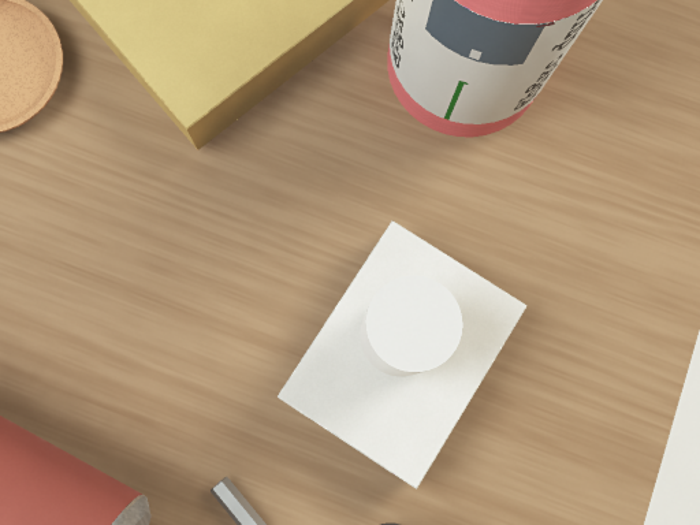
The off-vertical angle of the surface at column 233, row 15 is 90 degrees.
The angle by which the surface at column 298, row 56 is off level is 90 degrees.
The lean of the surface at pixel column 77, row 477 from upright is 19 degrees.
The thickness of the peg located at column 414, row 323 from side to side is 2.9 centimetres.
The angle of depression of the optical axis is 80 degrees.
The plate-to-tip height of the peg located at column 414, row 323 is 4.5 centimetres.
